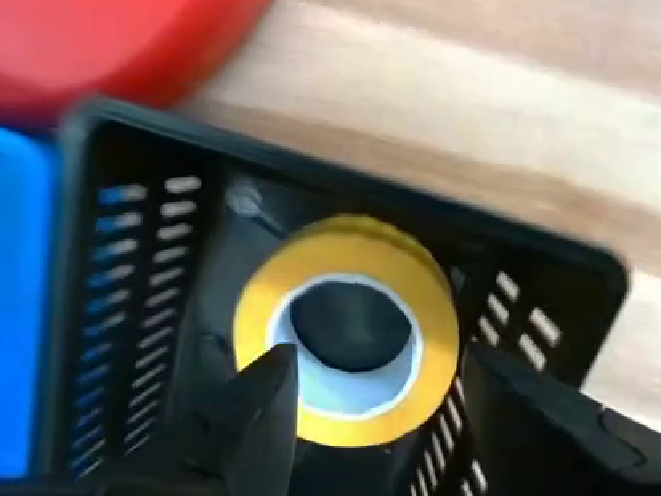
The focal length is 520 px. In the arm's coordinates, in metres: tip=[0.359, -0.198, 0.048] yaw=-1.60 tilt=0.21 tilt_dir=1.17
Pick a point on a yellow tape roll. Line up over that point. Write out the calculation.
Yellow tape roll: at (345, 249)
Spot straight below the gripper: (397, 331)
Error right in the image: about -0.013 m
Error up in the image: about 0.020 m
Image right, in the arm's axes = (cos(yaw), sin(yaw)) = (cos(-1.60), sin(-1.60)) = (-0.029, -1.000)
Image up, in the arm's axes = (-sin(yaw), cos(yaw)) = (1.000, -0.029)
Move = error right * image right + error up * image up = -0.013 * (-0.029, -1.000) + 0.020 * (1.000, -0.029) = (0.020, 0.012) m
Target = tip + move = (0.359, -0.198) + (0.020, 0.012) = (0.379, -0.186) m
Distance to move = sqrt(0.020^2 + 0.012^2) = 0.023 m
Already lined up (within 0.02 m)? 0.023 >= 0.02, so no
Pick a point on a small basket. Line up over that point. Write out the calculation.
Small basket: at (188, 198)
Spot straight below the gripper: (397, 331)
Error right in the image: about -0.058 m
Error up in the image: about 0.028 m
Image right, in the arm's axes = (cos(yaw), sin(yaw)) = (cos(-1.60), sin(-1.60)) = (-0.029, -1.000)
Image up, in the arm's axes = (-sin(yaw), cos(yaw)) = (1.000, -0.029)
Move = error right * image right + error up * image up = -0.058 * (-0.029, -1.000) + 0.028 * (1.000, -0.029) = (0.030, 0.057) m
Target = tip + move = (0.359, -0.198) + (0.030, 0.057) = (0.389, -0.141) m
Distance to move = sqrt(0.030^2 + 0.057^2) = 0.064 m
Already lined up (within 0.02 m)? 0.064 >= 0.02, so no
